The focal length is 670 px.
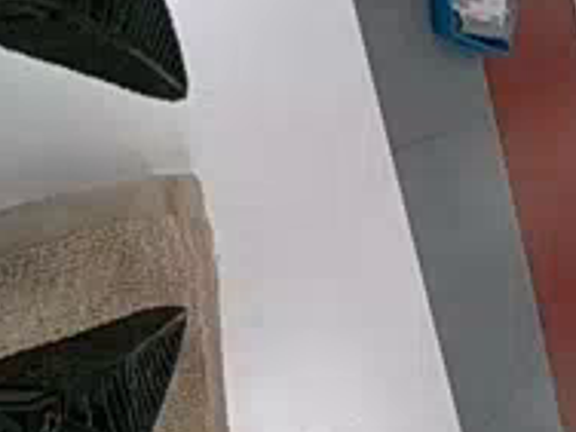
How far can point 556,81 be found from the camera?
236.4cm

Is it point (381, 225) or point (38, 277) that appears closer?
point (38, 277)

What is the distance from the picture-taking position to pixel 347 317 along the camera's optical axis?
325 mm

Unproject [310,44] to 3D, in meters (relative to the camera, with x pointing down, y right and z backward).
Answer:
(-0.082, 0.012, -0.320)

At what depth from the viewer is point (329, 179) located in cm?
32.1

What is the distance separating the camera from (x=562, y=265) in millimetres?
2302

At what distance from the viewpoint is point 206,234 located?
0.270 metres

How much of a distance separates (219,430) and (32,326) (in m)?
0.082

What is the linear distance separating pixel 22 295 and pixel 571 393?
7.915ft

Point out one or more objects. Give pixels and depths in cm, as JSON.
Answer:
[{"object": "towel", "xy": [81, 283], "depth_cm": 23.9}]

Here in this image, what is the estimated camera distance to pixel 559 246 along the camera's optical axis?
90.54 inches

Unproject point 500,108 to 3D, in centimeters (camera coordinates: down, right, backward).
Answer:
(-35.0, 69.0, -207.1)

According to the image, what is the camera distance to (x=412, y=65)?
174.8 cm

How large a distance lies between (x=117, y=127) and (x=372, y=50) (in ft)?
4.803

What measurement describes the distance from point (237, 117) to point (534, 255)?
6.776ft

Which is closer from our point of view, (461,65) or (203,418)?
(203,418)

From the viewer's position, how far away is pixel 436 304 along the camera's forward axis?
175.5 centimetres

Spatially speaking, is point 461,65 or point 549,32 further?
point 549,32
